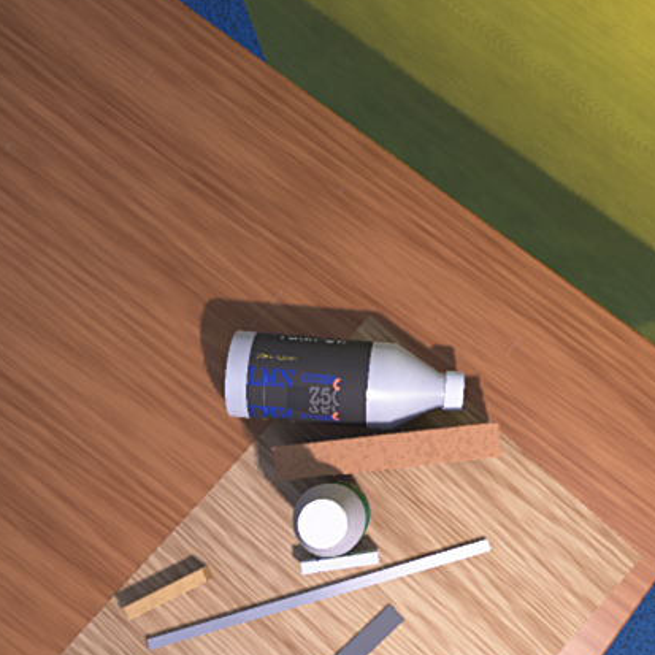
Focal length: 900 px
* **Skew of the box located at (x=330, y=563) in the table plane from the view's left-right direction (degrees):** 7
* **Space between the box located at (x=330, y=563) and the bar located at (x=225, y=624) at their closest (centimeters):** 0.8
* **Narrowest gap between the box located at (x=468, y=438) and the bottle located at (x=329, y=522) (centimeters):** 0.5
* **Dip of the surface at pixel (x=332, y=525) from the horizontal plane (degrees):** 0
